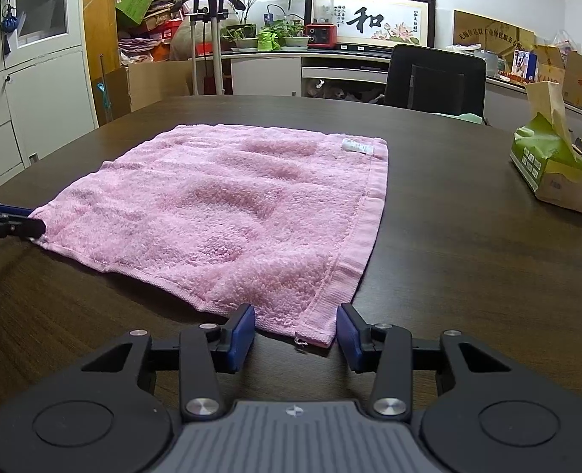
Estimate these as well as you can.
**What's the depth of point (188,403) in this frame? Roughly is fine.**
6 centimeters

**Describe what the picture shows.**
A pink towel is spread on a dark table in front of black gripper fingers, with a black chair and a cluttered counter in the background.

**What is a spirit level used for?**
A spirit level is used to check whether a surface is perfectly horizontal or vertical.

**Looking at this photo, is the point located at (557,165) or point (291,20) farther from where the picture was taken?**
Point (291,20)

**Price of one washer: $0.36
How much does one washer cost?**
One washer costs $0.36.

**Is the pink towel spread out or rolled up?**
Spread out

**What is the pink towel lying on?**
The pink towel is lying on a dark wooden table.

